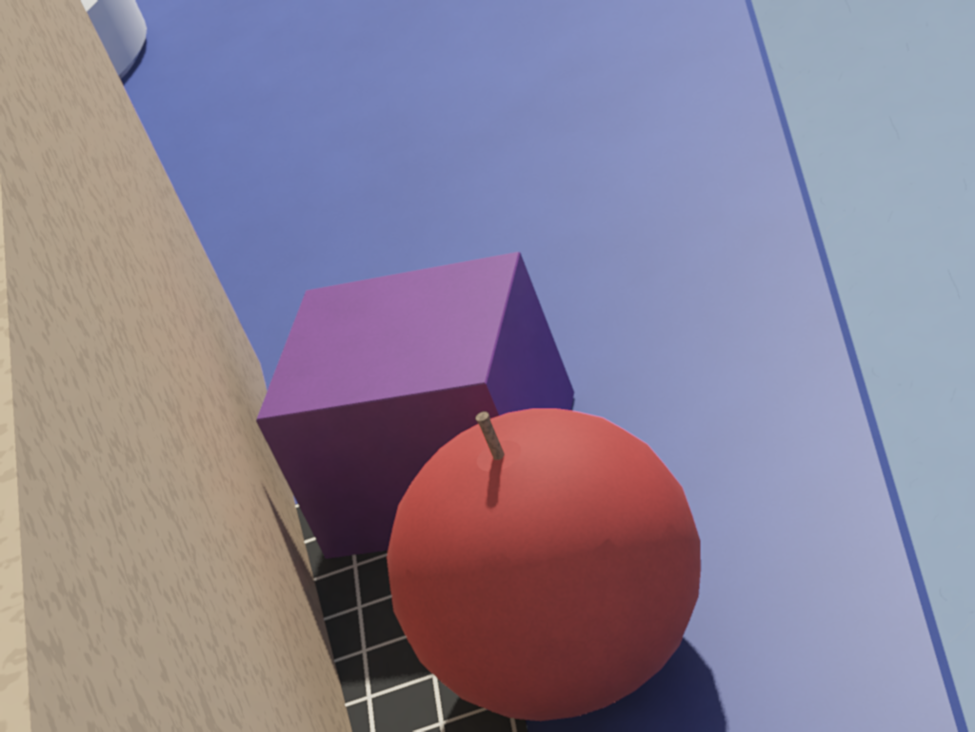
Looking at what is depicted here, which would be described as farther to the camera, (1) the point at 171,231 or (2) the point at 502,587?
(1) the point at 171,231

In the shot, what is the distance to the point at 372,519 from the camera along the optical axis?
478 millimetres

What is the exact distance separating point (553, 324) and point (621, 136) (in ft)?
0.290

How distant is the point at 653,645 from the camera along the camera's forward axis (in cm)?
39.8

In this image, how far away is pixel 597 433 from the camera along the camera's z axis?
0.405 meters

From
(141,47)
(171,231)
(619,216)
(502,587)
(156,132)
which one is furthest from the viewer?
(141,47)

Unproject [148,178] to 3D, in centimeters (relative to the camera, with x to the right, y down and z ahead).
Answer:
(-8.1, -4.4, 48.9)

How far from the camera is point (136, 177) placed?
1.537 feet

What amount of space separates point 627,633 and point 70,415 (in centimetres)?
14.2

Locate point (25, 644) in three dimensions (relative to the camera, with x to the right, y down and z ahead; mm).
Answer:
(-48, 29, 215)

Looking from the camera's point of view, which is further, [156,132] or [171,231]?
[156,132]

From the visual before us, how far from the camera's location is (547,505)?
0.390 m

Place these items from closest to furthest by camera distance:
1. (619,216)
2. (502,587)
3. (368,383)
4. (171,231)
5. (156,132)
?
(502,587)
(368,383)
(171,231)
(619,216)
(156,132)

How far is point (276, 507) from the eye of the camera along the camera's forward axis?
47.2cm

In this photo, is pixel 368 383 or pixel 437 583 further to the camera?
pixel 368 383

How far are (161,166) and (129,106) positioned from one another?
0.80 inches

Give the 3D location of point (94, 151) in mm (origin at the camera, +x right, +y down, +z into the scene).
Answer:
(-80, -44, 419)

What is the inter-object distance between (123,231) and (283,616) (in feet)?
0.273

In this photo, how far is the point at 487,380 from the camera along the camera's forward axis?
1.471ft

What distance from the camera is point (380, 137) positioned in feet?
2.133

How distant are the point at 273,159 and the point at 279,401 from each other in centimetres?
21.0

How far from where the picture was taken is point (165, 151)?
0.693 metres

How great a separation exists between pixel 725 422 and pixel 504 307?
0.060 metres
